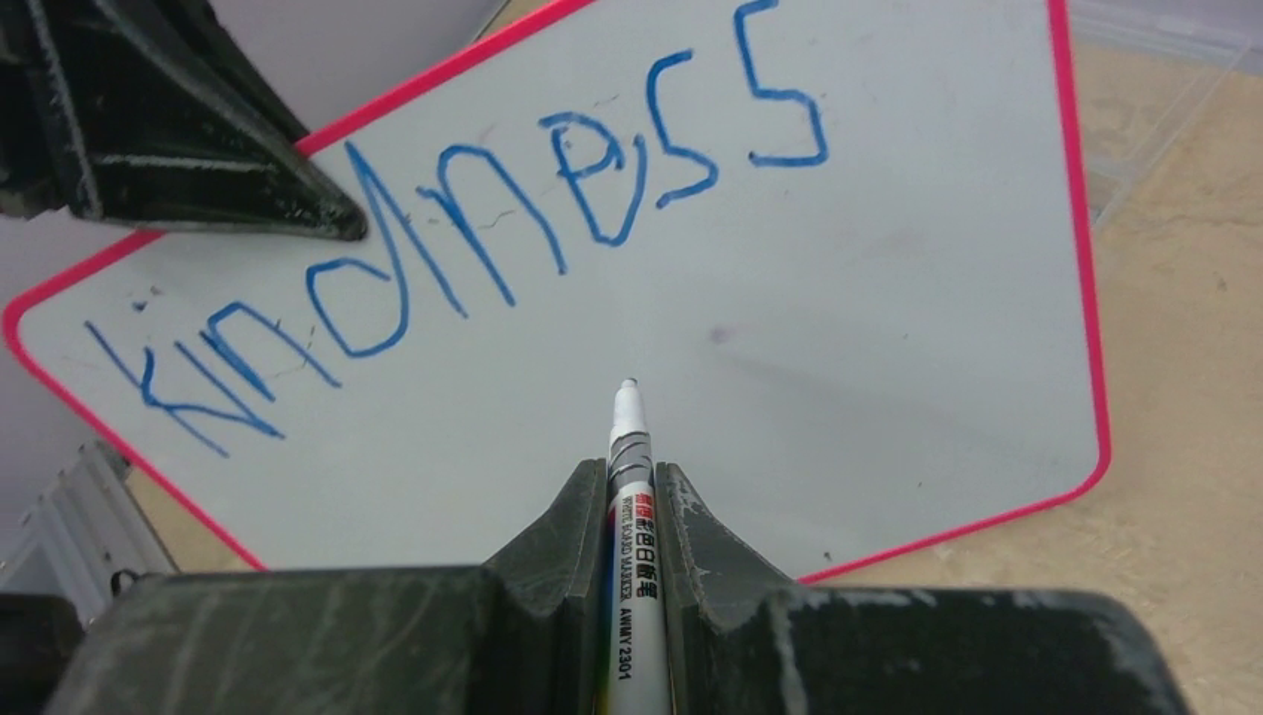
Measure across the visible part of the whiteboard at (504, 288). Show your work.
Actual span ≈ 42.4 cm
Opposite edges: (36, 288), (1092, 288)
Span in the image = 1092 − 36 = 1056 px
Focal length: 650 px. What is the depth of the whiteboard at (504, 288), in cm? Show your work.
Distance from the camera = focal length × actual span / span in the image = 650 × 42.4 / 1056 = 26.1 cm
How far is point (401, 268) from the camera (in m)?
0.252
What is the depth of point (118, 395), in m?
0.280
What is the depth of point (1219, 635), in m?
0.292
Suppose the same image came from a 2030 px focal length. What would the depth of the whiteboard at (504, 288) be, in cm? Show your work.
Distance from the camera = focal length × actual span / span in the image = 2030 × 42.4 / 1056 = 81.5 cm
